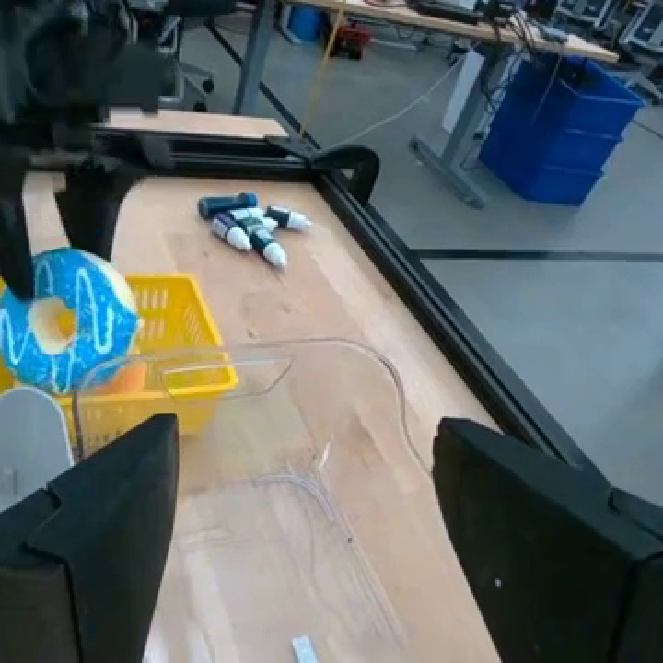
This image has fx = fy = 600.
Input: Suppose someone pokes the basket at (179, 328) so it slides left in the picture; does it go toward the centre or away from the centre of the frame?
Output: away from the centre
Input: From the camera's perspective, should a hand pushing the blue-iced donut at (85, 301) sideways toward the gripper start on its left or right side?
Output: left
